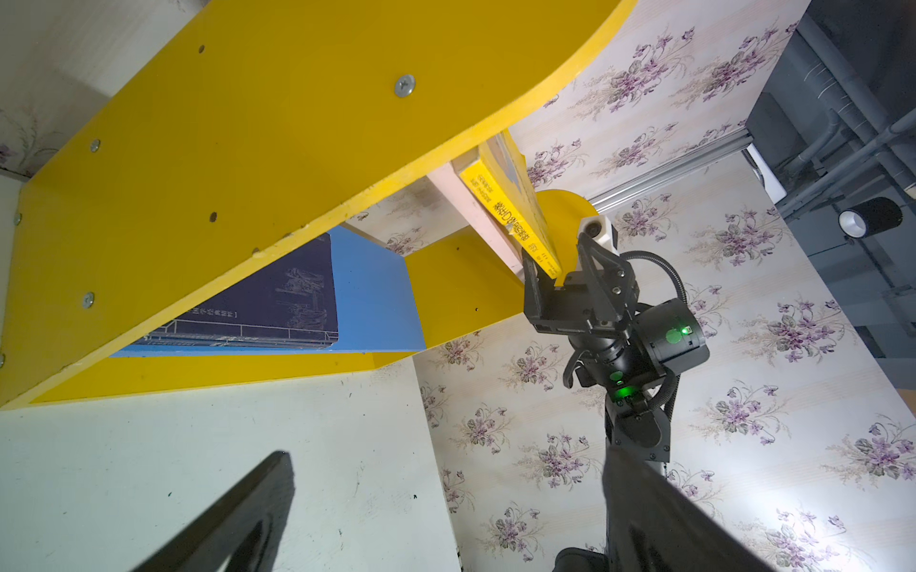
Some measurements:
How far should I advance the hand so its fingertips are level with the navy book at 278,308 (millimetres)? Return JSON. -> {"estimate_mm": 214}
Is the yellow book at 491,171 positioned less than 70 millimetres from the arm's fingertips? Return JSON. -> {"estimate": false}
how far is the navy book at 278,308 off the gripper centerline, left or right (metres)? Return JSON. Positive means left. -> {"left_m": 0.169}
